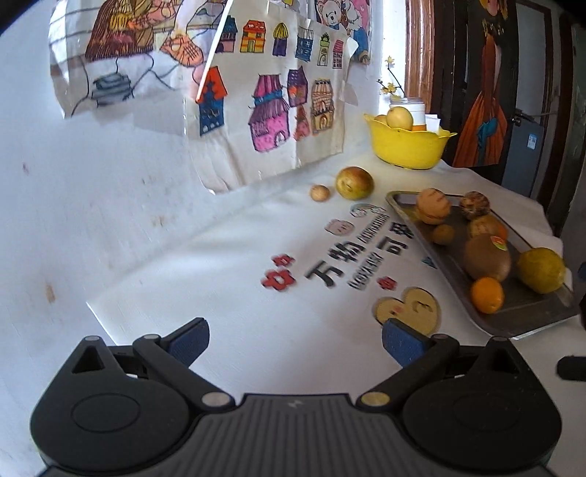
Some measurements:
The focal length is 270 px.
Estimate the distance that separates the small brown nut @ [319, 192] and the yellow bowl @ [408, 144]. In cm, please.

26.0 centimeters

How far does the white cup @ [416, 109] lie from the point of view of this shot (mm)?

479 millimeters

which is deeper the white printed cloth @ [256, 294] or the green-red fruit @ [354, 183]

the green-red fruit

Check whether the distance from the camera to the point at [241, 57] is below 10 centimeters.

no

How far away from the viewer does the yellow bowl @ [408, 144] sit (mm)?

493 millimeters

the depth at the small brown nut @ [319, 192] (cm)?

39.2 centimeters

